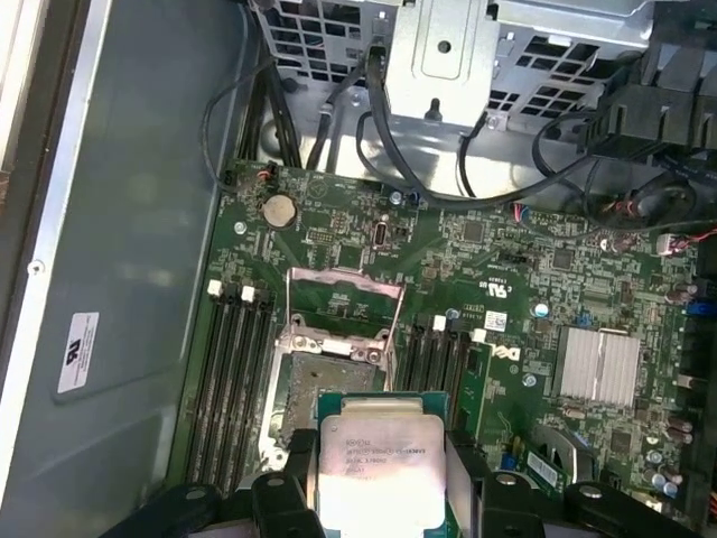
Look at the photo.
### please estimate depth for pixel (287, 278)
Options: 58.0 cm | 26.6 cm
26.6 cm

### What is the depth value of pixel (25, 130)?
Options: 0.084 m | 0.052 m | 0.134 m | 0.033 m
0.134 m

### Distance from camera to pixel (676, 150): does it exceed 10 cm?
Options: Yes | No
Yes

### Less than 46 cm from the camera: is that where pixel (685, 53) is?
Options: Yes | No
Yes

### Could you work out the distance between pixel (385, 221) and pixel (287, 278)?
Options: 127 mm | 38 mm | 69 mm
69 mm

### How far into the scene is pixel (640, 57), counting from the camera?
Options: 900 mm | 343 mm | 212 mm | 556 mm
212 mm

